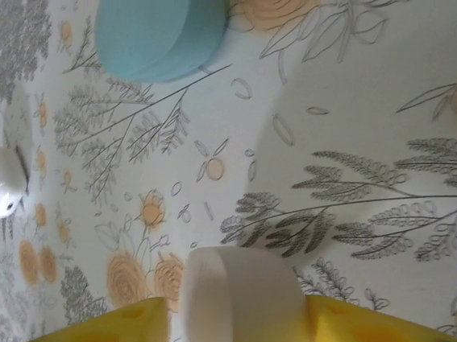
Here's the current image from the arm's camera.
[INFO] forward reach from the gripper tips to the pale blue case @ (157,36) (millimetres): 54
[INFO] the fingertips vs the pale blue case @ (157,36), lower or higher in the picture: lower
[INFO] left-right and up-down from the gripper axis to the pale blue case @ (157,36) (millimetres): 27 to the left and 75 up
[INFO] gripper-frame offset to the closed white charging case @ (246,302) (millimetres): 3 to the right, 9 up and 5 back
